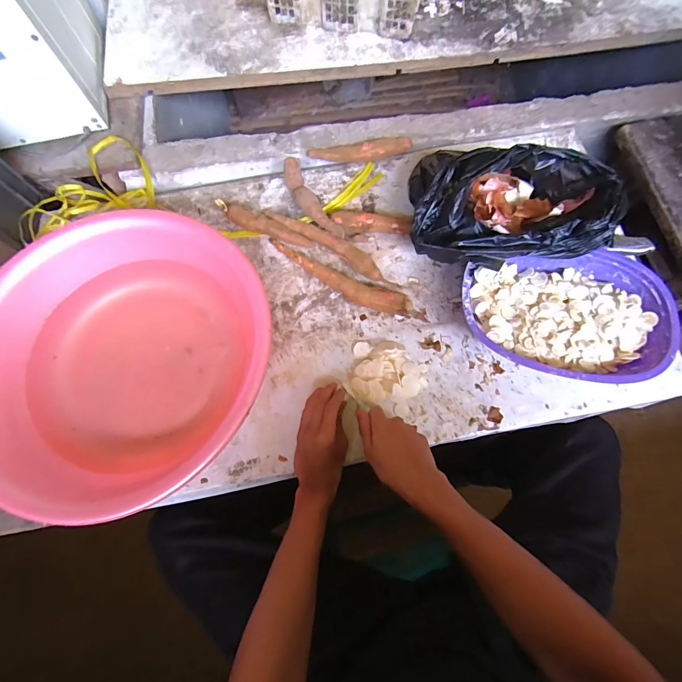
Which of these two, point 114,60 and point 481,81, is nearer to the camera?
point 114,60

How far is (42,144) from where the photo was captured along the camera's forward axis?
70.5 centimetres

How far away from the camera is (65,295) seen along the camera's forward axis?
55.5 centimetres

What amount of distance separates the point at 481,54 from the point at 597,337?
640 mm

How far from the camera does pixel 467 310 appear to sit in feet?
1.70

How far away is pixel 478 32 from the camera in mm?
761

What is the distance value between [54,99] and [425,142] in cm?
67.4

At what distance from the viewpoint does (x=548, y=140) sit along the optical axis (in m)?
0.71

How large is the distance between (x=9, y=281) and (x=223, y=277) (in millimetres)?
300

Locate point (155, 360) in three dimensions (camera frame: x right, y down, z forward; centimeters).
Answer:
(-30.0, 3.2, 57.3)

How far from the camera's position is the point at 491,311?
55.5 cm

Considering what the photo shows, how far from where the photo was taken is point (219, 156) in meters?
0.70

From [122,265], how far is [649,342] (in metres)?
0.83

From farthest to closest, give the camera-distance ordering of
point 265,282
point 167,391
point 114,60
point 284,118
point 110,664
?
point 284,118 > point 110,664 > point 114,60 > point 265,282 > point 167,391

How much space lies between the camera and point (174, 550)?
55.0 cm

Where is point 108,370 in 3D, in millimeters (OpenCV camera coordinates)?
(-364, 46, 557)

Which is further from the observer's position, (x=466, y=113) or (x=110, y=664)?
(x=110, y=664)

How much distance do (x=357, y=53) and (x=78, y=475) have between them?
90.4 cm

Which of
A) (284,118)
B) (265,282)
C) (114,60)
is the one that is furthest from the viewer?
(284,118)

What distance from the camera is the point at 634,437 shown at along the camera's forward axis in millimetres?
1143

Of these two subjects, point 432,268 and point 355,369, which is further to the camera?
point 432,268

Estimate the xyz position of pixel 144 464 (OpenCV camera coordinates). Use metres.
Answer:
(-0.276, 0.175, 0.500)

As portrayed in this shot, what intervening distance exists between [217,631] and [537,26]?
1285 mm
